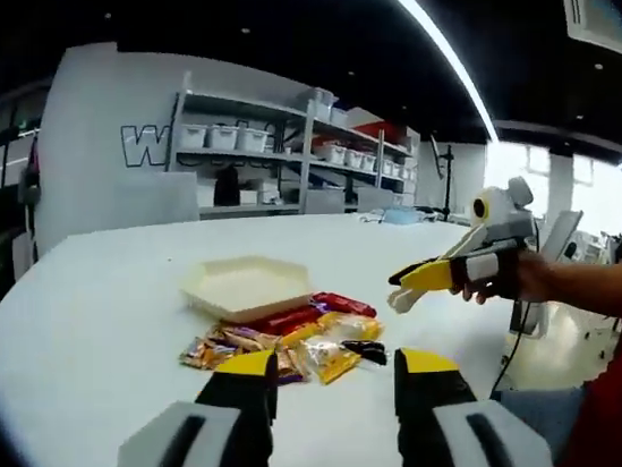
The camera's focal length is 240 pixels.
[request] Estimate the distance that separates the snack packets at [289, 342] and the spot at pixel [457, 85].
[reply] 412 centimeters.
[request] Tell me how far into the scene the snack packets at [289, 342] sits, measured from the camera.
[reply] 24 centimeters.
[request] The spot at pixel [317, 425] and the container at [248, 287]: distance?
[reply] 27 centimeters.
